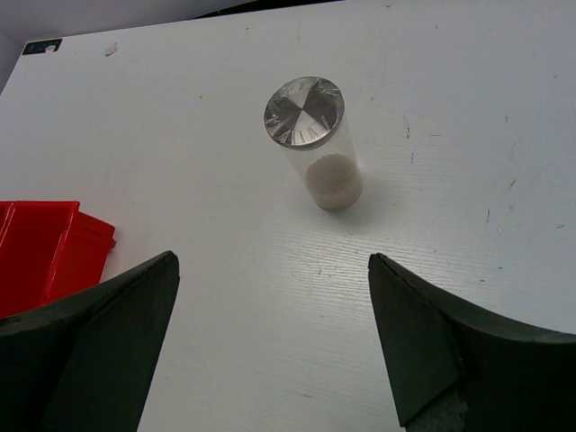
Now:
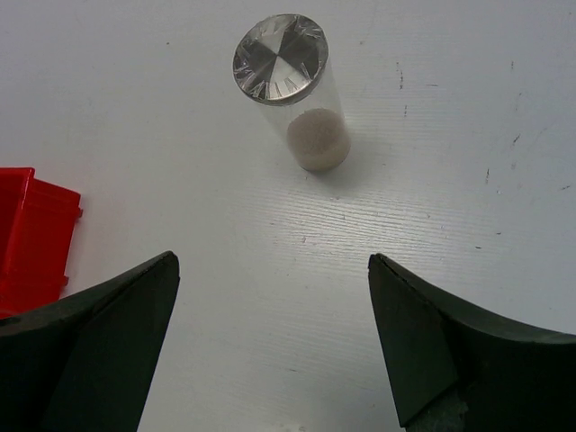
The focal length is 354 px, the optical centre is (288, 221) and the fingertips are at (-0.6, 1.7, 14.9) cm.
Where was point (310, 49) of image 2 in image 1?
[330, 105]
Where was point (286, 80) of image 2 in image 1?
[309, 129]
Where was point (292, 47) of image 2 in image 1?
[314, 103]
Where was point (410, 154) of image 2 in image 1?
[417, 195]
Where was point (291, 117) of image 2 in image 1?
[311, 160]
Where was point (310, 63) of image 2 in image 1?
[329, 116]
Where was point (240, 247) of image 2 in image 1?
[260, 277]
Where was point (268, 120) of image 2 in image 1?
[291, 162]
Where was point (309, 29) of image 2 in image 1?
[328, 89]
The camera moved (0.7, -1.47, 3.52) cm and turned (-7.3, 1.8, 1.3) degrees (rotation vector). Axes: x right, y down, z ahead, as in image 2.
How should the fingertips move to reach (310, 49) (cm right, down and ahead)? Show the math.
In image 1: (330, 105)
Lens distortion: small
Corrected for the turn = (330, 105) rotated by (7.3, -1.8, -1.3) degrees = (317, 52)
Shift in x = 317 - 310 = 7 px, too small to triangulate
Depth ≈ 23.5 cm
Right of the camera = (x - centre x) · depth / focal length = (310 - 288) · 23.5 / 354 = 1.5 cm
Down from the camera = (y - centre y) · depth / focal length = (49 - 221) · 23.5 / 354 = -11.4 cm
Offset = (right, down, depth) - fingertips = (1.5, -11.4, 23.5) - (-0.6, 1.7, 14.9) = (2.1, -13.1, 8.6) cm
If I closed now, would that point be between the fingertips? no
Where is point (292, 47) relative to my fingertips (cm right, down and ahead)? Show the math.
In image 1: (314, 103)
Lens distortion: small
Corrected for the turn = (314, 103) rotated by (7.3, -1.8, -1.3) degrees = (301, 50)
Shift in x = 301 - 292 = 9 px, too small to triangulate
Depth ≈ 23.9 cm
Right of the camera ≈ 0.3 cm
Down from the camera ≈ -11.9 cm
Offset = (right, down, depth) - fingertips = (0.3, -11.9, 23.9) - (-0.6, 1.7, 14.9) = (0.9, -13.6, 9.0) cm
If I closed now, would that point be between the fingertips? no
